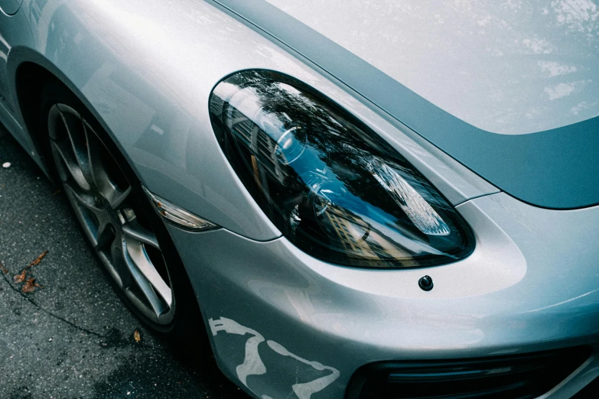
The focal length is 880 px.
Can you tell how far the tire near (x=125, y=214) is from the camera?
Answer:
Depth: 183.7 centimetres.
